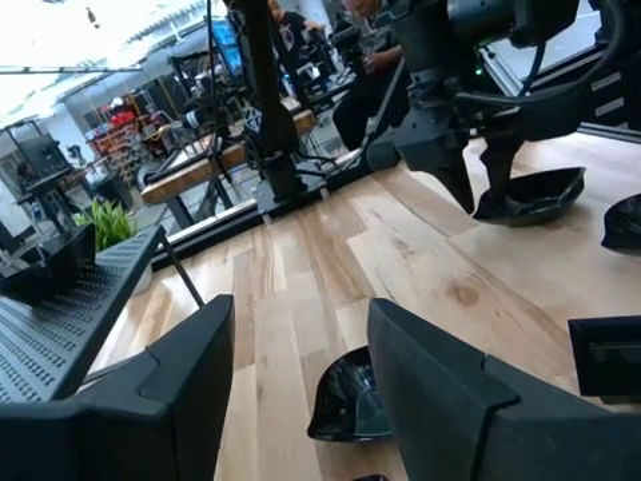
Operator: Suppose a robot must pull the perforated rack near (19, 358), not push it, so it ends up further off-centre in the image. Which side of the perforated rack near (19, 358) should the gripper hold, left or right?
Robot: Left.
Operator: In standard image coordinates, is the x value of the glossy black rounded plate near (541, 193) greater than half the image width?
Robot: Yes.
